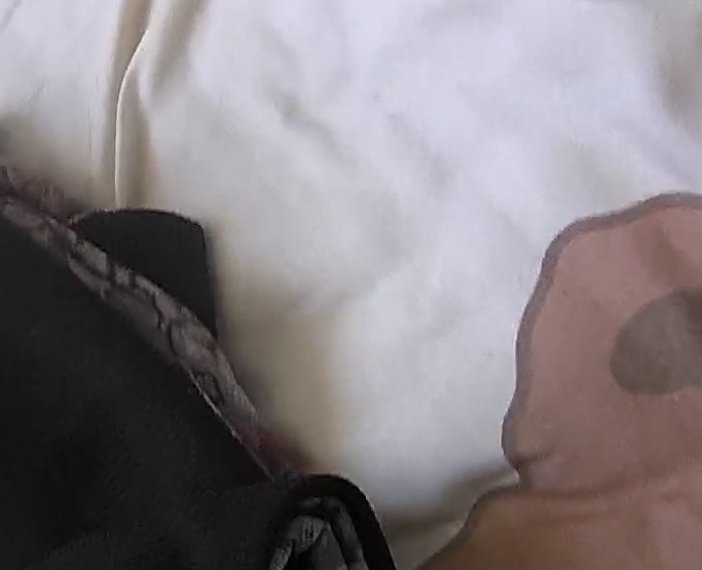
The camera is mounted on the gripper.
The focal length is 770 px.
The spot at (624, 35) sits 6 inches from the camera.
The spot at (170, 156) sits 9 inches from the camera.
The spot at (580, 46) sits 6 inches from the camera.
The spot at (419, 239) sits 7 inches from the camera.
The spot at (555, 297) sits 6 inches from the camera.
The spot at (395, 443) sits 7 inches from the camera.
